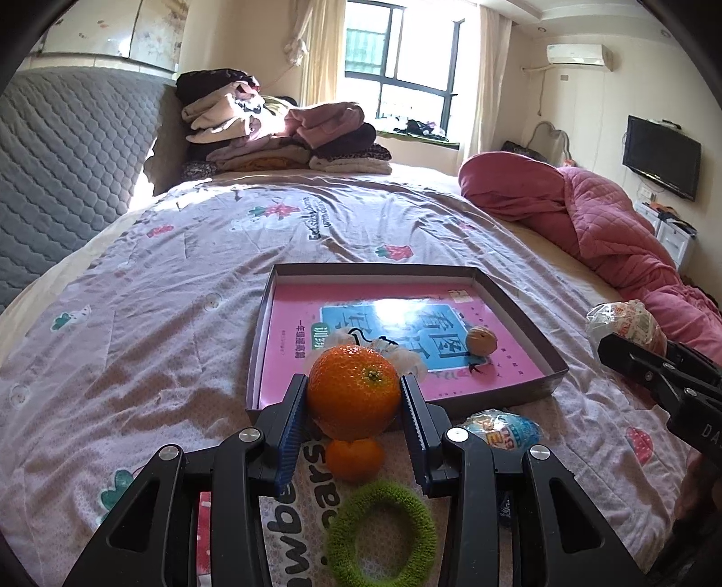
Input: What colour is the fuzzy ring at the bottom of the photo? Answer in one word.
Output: Green
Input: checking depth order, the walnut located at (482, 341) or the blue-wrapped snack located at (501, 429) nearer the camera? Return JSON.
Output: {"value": "blue-wrapped snack"}
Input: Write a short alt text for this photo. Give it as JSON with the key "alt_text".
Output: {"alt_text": "A black gripper holding an orange in a sunlit bedroom, with folded laundry and a pink quilt in the background"}
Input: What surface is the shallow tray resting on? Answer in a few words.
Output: A bed with a patterned sheet
